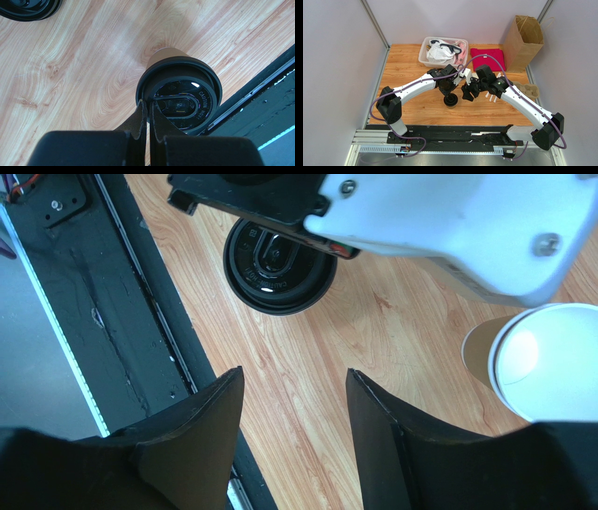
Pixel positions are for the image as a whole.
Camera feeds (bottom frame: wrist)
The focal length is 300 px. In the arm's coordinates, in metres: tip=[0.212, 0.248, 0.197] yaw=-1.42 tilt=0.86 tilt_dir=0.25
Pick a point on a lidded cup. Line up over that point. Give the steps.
Lidded cup: pixel (281, 268)
Going straight down, the gripper lands at: (315, 351)
Error right in the image ≈ -0.018 m
Error up in the image ≈ 0.068 m
Image right, in the arm's axes = (cos(yaw), sin(yaw)) = (cos(-1.42), sin(-1.42)) = (0.150, -0.989)
Image up, in the arm's axes = (-sin(yaw), cos(yaw)) = (0.989, 0.150)
Move = error right × image right + error up × image up = -0.018 × (0.150, -0.989) + 0.068 × (0.989, 0.150) = (0.065, 0.028) m
Goal = tip + move = (0.212, 0.248) + (0.065, 0.028) = (0.277, 0.276) m
Distance to move = √(0.065² + 0.028²) = 0.071 m
Lined up before moving (within 0.02 m)? 0.071 ≥ 0.02, so no
